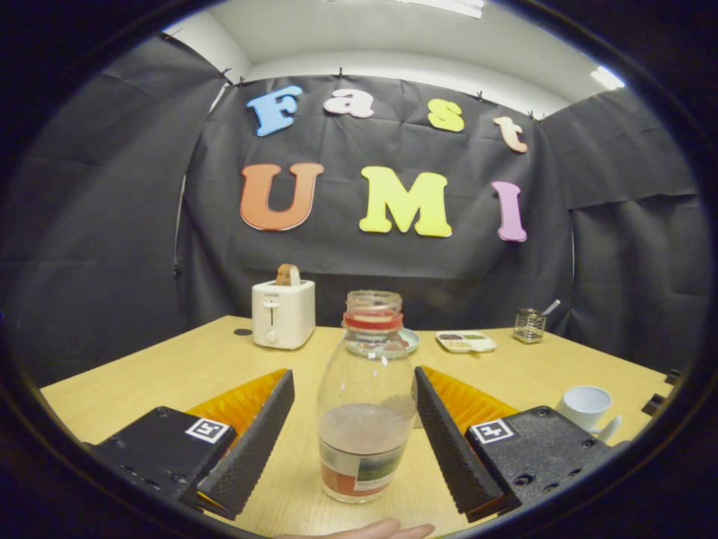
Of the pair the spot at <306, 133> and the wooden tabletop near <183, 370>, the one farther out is the spot at <306, 133>.
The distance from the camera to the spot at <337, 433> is 11.4 cm.
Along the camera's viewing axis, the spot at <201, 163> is 75.2 cm out.
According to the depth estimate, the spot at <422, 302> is 83.0 cm from the camera.
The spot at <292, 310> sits 52.5 cm from the camera.
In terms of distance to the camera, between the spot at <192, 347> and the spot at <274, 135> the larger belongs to the spot at <274, 135>.
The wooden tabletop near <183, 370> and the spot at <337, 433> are 41.7 cm apart.
